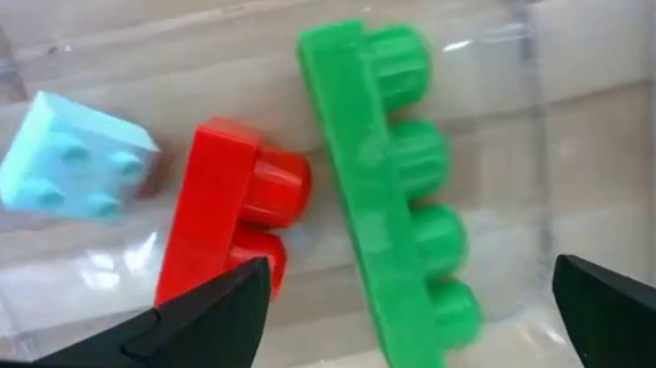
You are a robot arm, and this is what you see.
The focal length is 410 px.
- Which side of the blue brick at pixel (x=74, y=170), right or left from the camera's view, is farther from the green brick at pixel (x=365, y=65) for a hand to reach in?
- Left
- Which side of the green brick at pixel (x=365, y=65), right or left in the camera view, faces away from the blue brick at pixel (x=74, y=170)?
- Right
